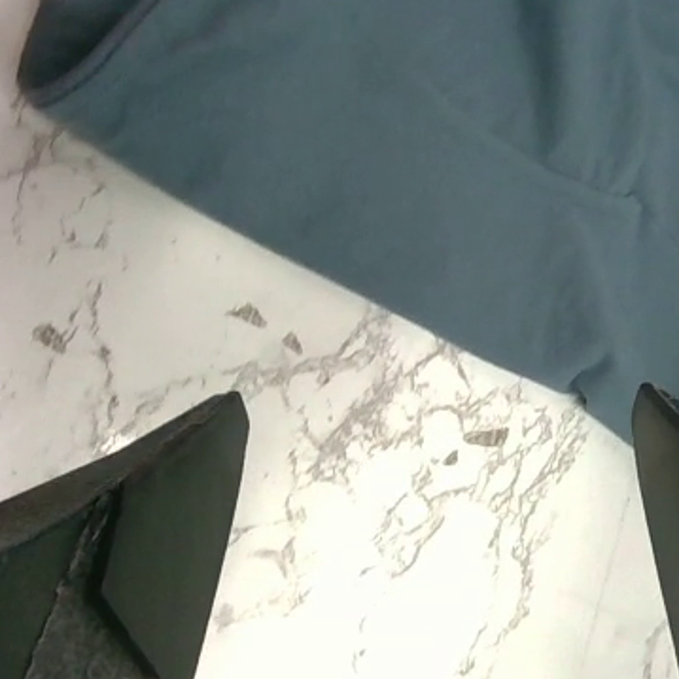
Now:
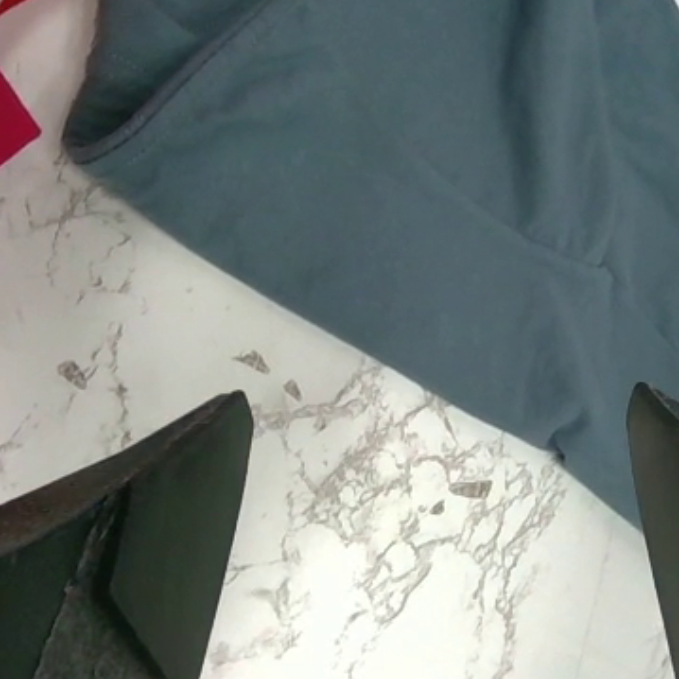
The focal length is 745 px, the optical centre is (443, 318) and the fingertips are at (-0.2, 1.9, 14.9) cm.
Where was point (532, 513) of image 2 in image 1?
[551, 459]
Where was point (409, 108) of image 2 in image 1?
[414, 25]
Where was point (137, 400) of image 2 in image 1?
[122, 361]
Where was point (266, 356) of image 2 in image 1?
[262, 308]
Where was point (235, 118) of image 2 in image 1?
[213, 46]
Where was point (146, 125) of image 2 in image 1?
[110, 59]
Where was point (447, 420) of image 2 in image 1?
[460, 367]
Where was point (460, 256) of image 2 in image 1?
[473, 191]
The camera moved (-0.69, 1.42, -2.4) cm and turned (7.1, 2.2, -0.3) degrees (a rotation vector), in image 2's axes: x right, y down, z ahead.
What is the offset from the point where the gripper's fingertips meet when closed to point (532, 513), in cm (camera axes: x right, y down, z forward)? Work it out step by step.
Match in image 1: (551, 459)
Lens distortion: small
With the camera's turn undone = (551, 459) rotated by (-7.1, -2.2, 0.3) degrees = (524, 557)
Shift in y = 557 - 513 = 44 px
Pixels from centre = 557 - 318 = 239 px
Depth = (focal length · move down - pixels from centre · move ahead) / shift = (745 · 1.42 - 239 · (-2.4)) / 44 = (1057.9 - (-573.6)) / 44 = 1631.5 / 44 = 37.1 cm
Right of the camera = (x - centre x) · depth / focal length = (532 - 443) · 37.1 / 745 = 4.4 cm
Down from the camera = (y - centre y) · depth / focal length = (513 - 318) · 37.1 / 745 = 9.7 cm
From the fingertips = (right, down, depth) - fingertips = (4.4, 9.7, 37.1) - (-0.2, 1.9, 14.9) = (4.6, 7.8, 22.2) cm
Between the fingers? no
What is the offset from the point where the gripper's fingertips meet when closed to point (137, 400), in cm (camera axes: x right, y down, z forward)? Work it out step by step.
Match in image 1: (122, 361)
Lens distortion: small
With the camera's turn undone = (122, 361) rotated by (-7.1, -2.2, 0.3) degrees = (82, 455)
Shift in x = 82 - 137 = -55 px
Pixels from centre = 82 - 443 = -361 px
Depth = (focal length · move right - pixels from centre · move ahead) / shift = (745 · (-0.69) - (-361) · (-2.4)) / (-55) = (-514.05 - 866.4) / (-55) = -1380.45 / (-55) = 25.1 cm
Right of the camera = (x - centre x) · depth / focal length = (137 - 443) · 25.1 / 745 = -10.3 cm
Down from the camera = (y - centre y) · depth / focal length = (400 - 318) · 25.1 / 745 = 2.8 cm
From the fingertips = (right, down, depth) - fingertips = (-10.3, 2.8, 25.1) - (-0.2, 1.9, 14.9) = (-10.1, 0.9, 10.2) cm
Between the fingers? no
